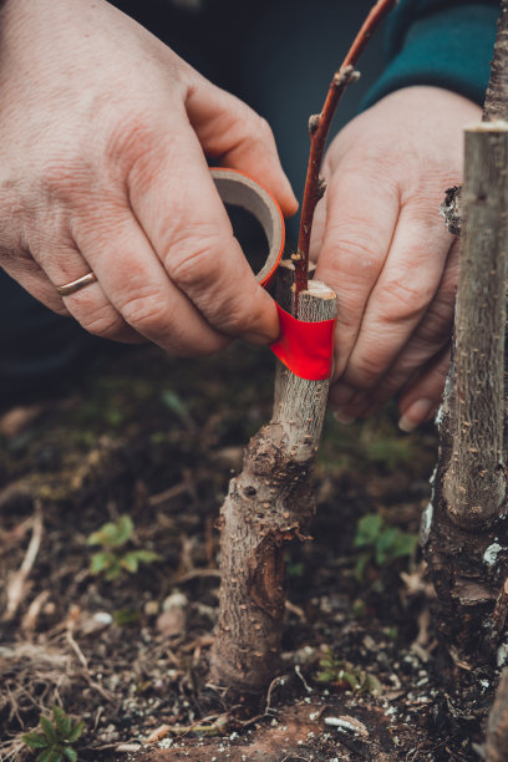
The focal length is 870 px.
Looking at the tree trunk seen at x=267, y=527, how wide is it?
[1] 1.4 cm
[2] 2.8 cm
[2]
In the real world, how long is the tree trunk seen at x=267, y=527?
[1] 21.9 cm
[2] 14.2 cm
[2]
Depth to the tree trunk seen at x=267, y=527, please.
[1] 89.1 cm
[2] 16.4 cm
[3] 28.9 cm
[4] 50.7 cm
[3]
